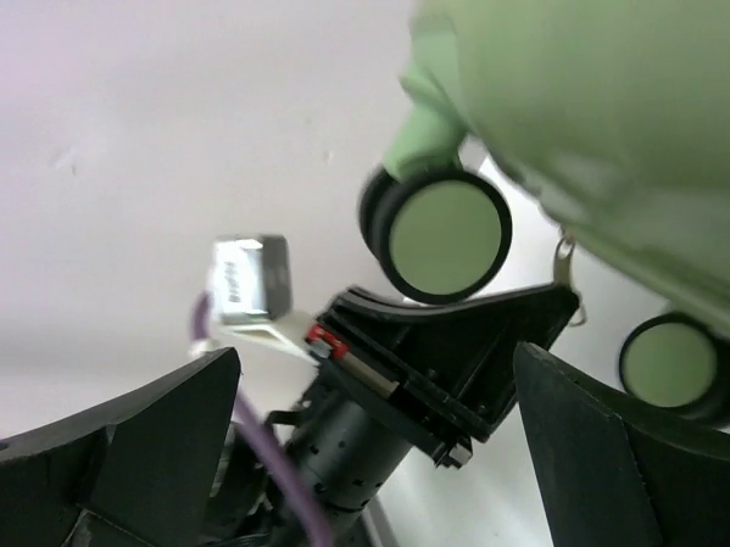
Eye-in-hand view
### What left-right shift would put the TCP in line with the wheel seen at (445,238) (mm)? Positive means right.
25

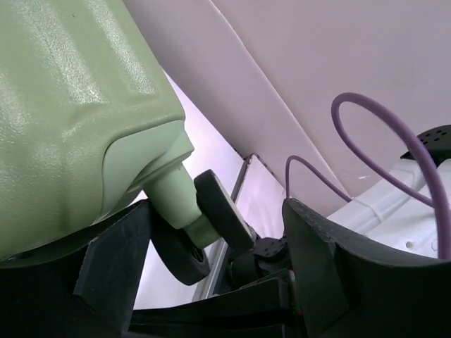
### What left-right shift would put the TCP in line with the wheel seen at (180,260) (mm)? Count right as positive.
-21

